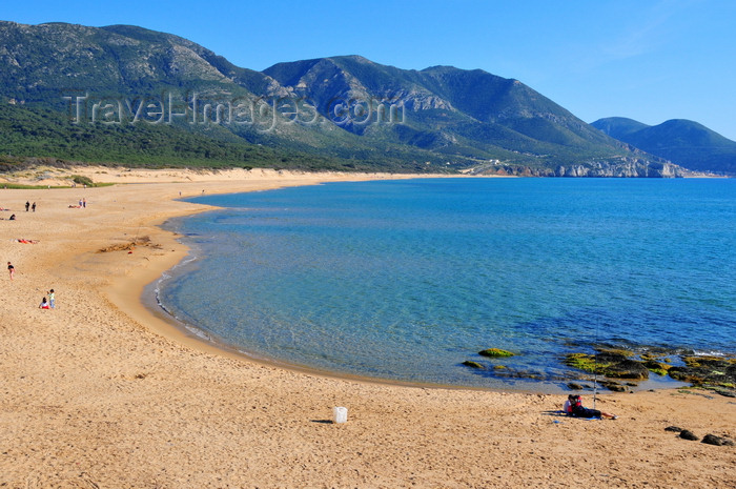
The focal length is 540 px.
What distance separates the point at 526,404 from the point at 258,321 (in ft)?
38.5

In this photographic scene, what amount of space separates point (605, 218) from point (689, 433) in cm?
6927

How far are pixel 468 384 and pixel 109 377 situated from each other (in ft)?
33.6

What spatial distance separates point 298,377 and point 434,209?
64705 millimetres

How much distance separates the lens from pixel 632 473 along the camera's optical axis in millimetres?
10148

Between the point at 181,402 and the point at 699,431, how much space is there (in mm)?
12254

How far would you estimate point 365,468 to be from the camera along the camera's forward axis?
10.3 m

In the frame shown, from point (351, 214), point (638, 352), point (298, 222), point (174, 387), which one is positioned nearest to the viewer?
point (174, 387)

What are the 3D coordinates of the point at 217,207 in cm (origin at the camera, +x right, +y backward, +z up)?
(-1926, -6944, 470)

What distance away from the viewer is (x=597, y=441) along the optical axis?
1186 cm

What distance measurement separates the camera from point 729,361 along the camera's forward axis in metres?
18.1

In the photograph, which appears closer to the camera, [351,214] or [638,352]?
[638,352]

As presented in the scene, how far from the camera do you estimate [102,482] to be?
9367mm

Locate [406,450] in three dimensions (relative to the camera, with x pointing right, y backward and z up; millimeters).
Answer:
(786, -11148, -4223)

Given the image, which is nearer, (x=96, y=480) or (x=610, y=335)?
(x=96, y=480)

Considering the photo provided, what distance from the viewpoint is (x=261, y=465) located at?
10289 millimetres

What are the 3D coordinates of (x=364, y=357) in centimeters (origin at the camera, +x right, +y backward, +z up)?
(-13, -1858, -384)

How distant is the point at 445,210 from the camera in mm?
78250

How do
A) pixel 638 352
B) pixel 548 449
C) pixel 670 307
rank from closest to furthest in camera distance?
pixel 548 449, pixel 638 352, pixel 670 307

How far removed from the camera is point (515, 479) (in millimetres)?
9891

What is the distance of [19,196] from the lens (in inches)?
2469

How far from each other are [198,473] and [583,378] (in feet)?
39.4

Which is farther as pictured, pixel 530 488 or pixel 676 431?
pixel 676 431
